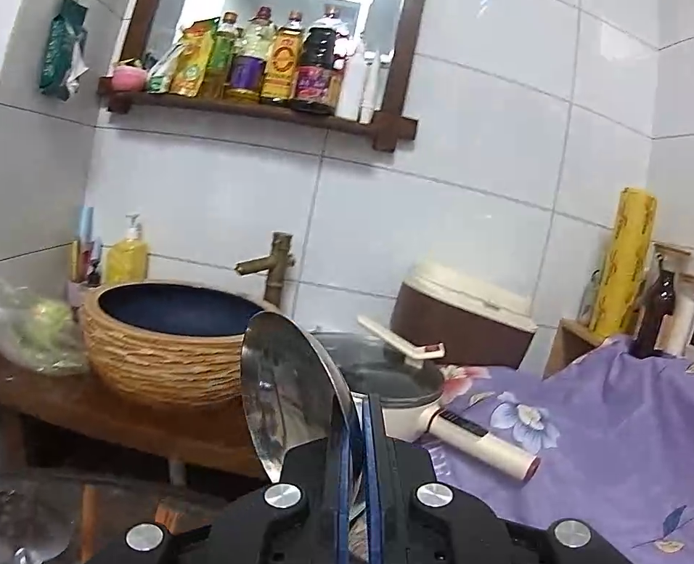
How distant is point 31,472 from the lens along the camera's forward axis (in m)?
0.434

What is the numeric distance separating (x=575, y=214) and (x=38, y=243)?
130.3 cm

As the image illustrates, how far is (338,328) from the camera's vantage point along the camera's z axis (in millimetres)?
1077

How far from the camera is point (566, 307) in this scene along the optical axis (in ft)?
3.599

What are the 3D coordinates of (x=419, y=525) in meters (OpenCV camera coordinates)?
(0.013, 0.045, 0.073)

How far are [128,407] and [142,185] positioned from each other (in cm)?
56.9

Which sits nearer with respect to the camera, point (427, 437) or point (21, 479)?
point (21, 479)

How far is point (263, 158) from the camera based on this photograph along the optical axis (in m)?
0.999

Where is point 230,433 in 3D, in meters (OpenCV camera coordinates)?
(-0.186, 0.241, 0.669)

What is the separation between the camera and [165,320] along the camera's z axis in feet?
2.939

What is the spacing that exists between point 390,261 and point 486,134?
392mm

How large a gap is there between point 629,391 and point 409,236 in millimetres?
604

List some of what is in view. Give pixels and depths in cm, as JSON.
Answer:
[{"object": "shiny metal spoon", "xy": [291, 395], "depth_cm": 13.6}, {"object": "purple floral cloth", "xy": [679, 474], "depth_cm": 52.5}]

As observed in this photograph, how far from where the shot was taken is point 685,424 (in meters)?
0.577

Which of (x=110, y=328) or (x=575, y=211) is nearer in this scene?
(x=110, y=328)

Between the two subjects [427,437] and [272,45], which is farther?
[272,45]

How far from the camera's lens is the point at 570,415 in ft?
2.430

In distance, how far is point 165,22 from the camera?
3.037 feet
